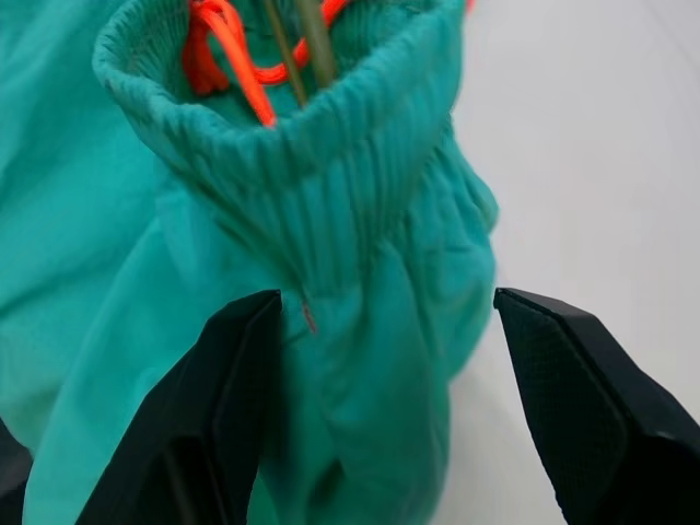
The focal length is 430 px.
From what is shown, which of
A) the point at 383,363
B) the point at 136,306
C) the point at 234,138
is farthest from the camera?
the point at 136,306

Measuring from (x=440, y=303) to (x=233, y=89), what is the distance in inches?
3.12

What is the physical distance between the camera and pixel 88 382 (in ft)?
0.339

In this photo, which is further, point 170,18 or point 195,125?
point 170,18

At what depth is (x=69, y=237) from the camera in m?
0.119

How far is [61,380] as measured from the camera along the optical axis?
0.361 feet

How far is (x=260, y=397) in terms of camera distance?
78 mm

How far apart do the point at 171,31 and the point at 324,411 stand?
92mm

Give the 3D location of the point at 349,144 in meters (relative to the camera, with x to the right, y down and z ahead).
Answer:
(0.001, -0.018, 0.065)

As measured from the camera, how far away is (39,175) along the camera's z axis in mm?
124

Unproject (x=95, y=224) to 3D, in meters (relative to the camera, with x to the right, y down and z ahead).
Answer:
(-0.070, -0.011, 0.120)

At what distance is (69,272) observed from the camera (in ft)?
0.386

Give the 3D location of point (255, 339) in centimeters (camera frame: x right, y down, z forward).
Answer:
(-1.6, 1.3, 7.5)

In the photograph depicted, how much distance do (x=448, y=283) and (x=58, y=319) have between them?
4.05 inches

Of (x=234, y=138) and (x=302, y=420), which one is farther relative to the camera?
(x=302, y=420)

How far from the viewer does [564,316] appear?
0.253 feet

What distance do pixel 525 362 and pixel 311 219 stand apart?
0.054 meters

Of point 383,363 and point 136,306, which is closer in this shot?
point 383,363

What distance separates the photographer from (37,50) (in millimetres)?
126

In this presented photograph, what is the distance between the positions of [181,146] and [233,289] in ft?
0.132

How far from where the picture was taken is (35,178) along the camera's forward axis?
0.406ft

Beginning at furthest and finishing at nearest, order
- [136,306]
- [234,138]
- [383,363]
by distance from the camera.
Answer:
1. [136,306]
2. [383,363]
3. [234,138]

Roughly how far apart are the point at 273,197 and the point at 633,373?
62 mm
